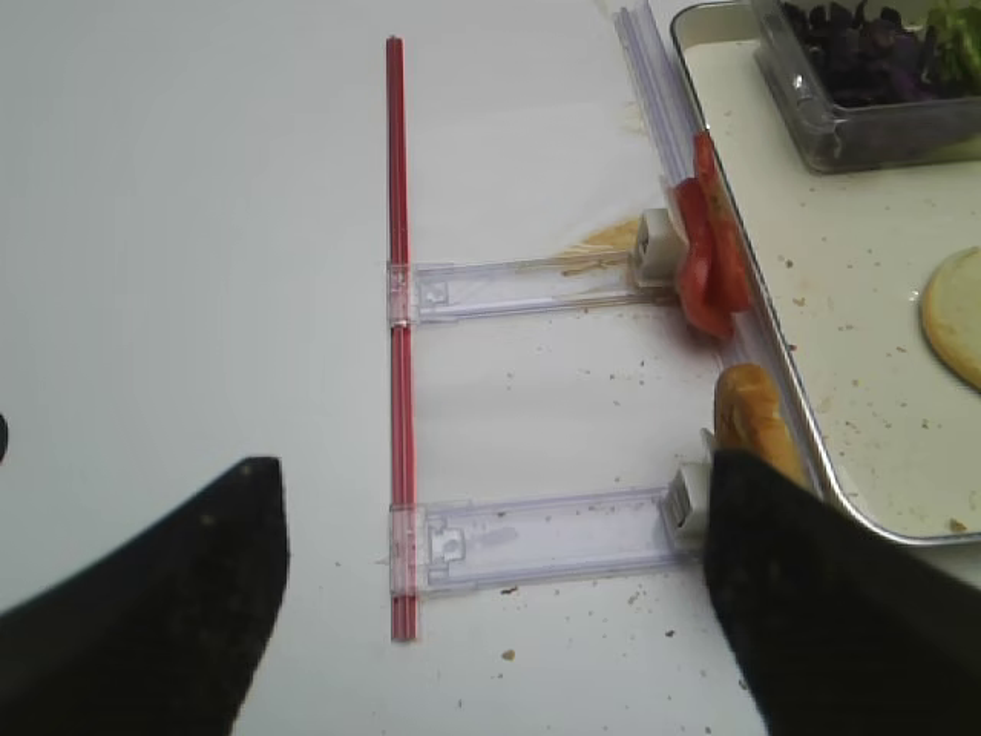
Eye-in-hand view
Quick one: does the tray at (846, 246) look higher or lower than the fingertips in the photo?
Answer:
higher
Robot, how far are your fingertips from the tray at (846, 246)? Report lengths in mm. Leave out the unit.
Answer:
349
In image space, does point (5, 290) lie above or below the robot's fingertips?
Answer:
above
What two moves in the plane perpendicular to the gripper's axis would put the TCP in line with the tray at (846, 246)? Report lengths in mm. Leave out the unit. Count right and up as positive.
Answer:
(192, -34)
